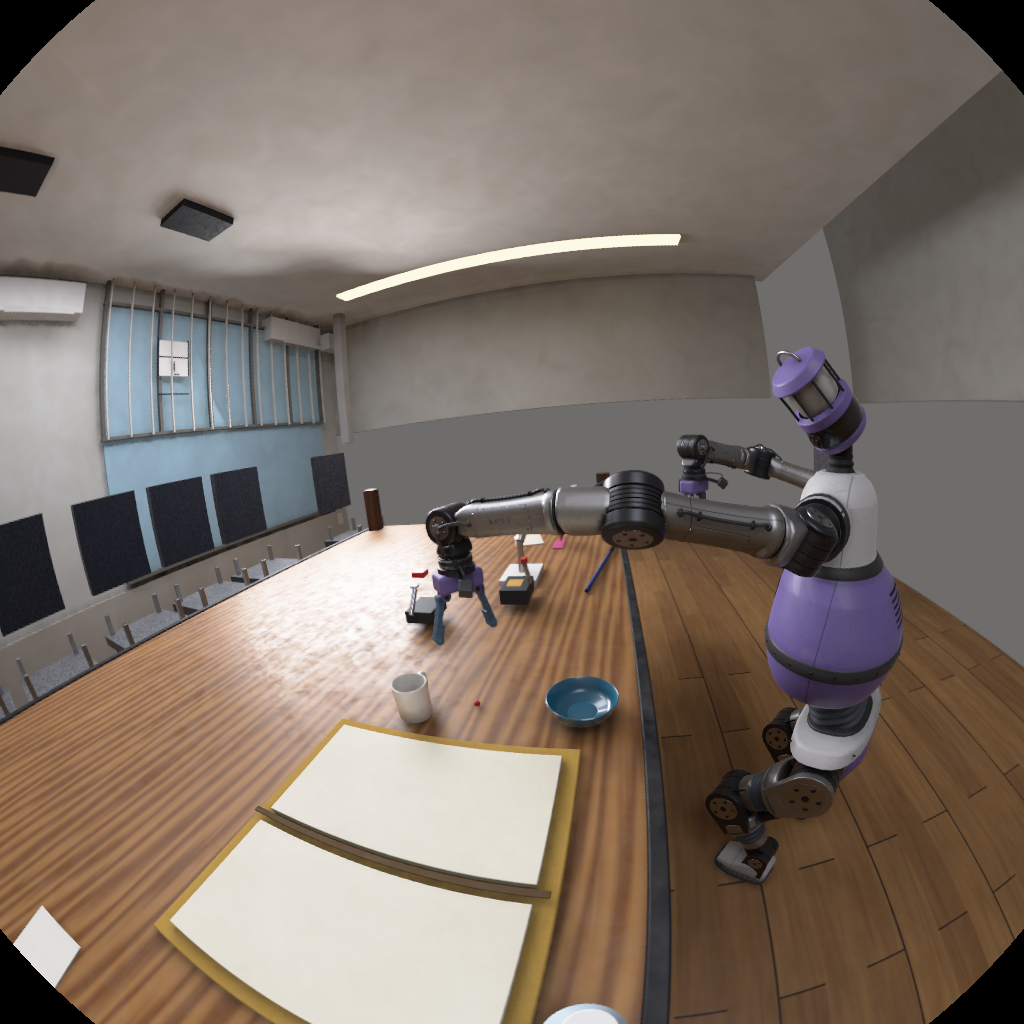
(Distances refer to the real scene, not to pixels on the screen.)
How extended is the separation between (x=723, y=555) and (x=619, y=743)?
11.495 ft

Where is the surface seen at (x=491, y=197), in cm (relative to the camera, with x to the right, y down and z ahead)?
(-15.4, -237.0, 234.5)

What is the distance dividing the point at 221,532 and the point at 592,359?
419.3cm

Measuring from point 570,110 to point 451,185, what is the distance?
105.4 cm

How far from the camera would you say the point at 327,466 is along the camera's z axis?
139.87 inches

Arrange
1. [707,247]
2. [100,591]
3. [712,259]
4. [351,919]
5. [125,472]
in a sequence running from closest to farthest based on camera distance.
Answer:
[351,919], [100,591], [125,472], [707,247], [712,259]

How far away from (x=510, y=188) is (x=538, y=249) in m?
1.118

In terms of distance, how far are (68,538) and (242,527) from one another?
5.176ft

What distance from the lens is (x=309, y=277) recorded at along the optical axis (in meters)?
3.144

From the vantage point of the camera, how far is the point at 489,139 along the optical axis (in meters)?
1.645

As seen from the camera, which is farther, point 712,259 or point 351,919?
point 712,259

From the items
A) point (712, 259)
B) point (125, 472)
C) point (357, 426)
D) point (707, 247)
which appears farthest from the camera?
point (357, 426)

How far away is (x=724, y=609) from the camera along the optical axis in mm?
2500

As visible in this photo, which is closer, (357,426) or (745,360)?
(745,360)

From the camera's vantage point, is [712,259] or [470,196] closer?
[470,196]

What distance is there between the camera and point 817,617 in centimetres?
60.2

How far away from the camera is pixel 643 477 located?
529 millimetres

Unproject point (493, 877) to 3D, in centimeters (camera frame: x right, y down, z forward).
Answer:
(-2.4, 46.6, 35.6)

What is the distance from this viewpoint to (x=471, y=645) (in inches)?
41.09

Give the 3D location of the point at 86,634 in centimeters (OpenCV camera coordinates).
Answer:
(-323.5, 93.1, 166.2)

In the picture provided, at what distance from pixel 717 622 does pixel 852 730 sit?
187.2 centimetres

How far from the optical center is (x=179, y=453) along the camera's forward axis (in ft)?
9.010

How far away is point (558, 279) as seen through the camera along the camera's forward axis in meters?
4.217
